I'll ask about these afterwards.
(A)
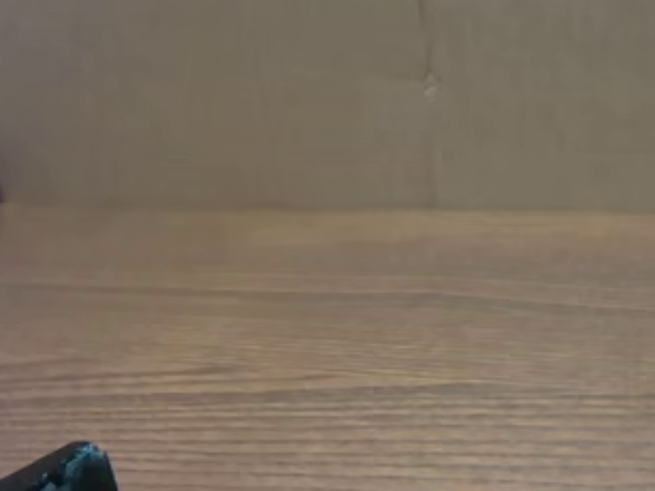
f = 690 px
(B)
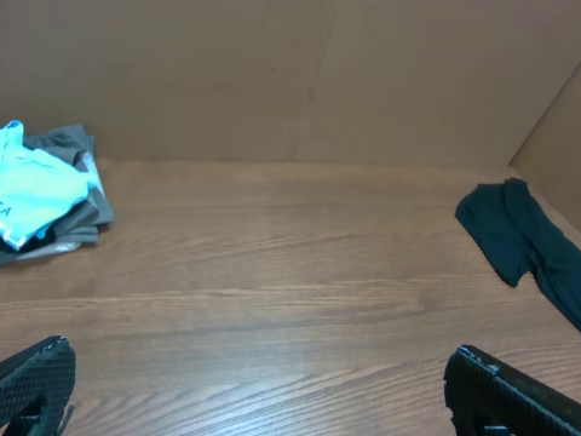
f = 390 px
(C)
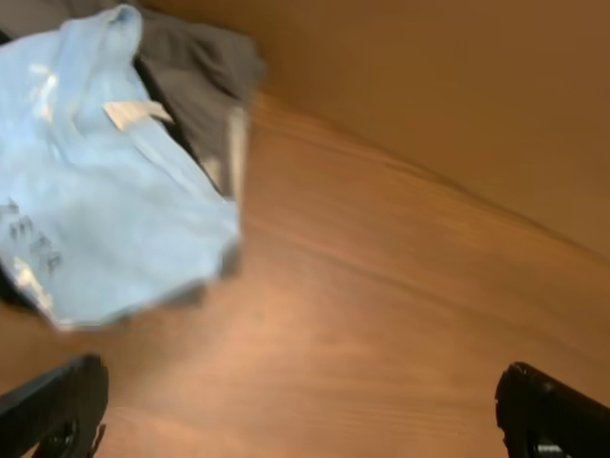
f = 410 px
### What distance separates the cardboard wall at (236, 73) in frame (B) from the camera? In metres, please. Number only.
0.780

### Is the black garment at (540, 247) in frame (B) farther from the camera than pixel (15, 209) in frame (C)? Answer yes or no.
yes

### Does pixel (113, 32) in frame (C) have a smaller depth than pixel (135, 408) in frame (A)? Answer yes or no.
yes

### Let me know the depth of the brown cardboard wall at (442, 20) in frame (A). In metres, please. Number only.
0.561

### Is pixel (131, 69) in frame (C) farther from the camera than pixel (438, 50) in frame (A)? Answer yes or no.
no

